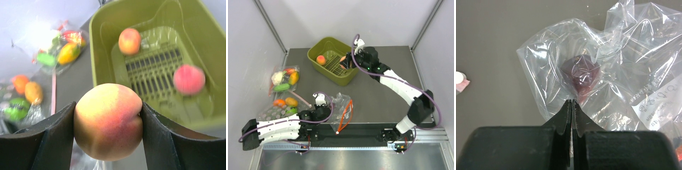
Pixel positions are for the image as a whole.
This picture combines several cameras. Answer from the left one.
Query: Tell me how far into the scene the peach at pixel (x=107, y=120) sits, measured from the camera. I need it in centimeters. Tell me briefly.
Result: Around 10.7 centimetres.
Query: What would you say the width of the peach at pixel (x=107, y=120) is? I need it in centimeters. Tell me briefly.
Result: roughly 5.9 centimetres
